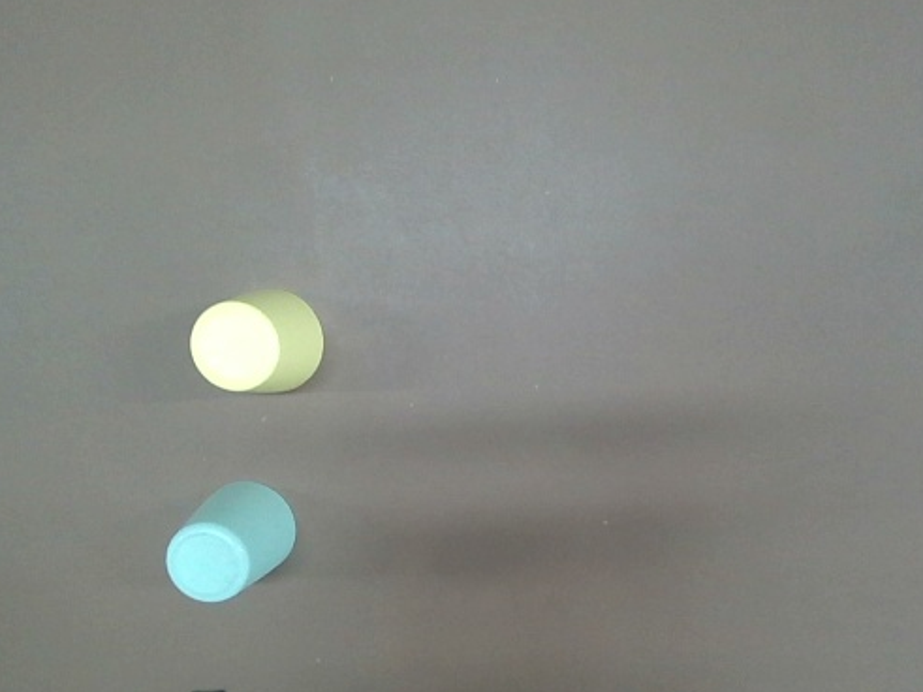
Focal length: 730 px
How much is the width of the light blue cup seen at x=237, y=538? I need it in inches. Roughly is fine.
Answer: 3
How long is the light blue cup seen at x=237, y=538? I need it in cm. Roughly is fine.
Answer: 10
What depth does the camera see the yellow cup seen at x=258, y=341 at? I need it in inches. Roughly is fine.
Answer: 18
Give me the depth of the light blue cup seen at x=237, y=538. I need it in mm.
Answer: 483
